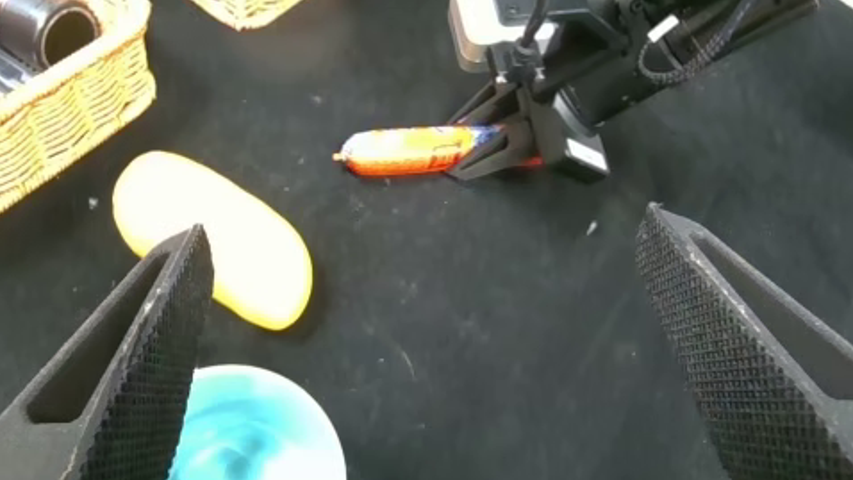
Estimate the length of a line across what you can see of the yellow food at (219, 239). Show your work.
True size: about 11.4 cm
Endpoints: (118, 178), (309, 293)
Size in the image = sqrt((309 - 118)^2 + (293 - 178)^2) = 223 px
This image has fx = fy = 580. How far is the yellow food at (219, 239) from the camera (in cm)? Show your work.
Distance = focal length * true size / size in the image = 580 * 11.4 / 223 = 29.7 cm
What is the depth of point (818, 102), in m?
0.52
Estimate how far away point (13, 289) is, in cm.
29.1
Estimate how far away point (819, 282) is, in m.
0.42
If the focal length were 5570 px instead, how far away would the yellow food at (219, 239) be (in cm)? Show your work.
Distance = focal length * true size / size in the image = 5570 * 11.4 / 223 = 284.7 cm
